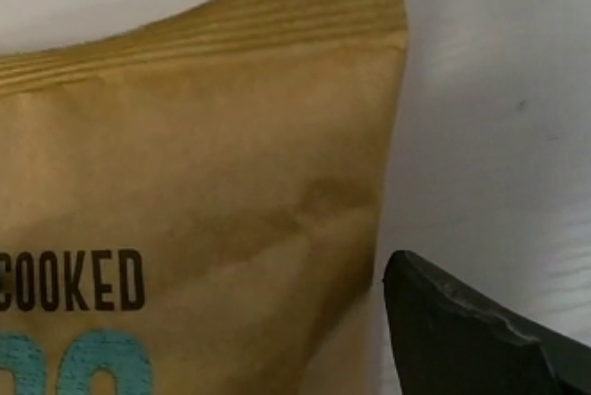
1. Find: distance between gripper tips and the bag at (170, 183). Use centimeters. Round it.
Close to 2 centimeters.
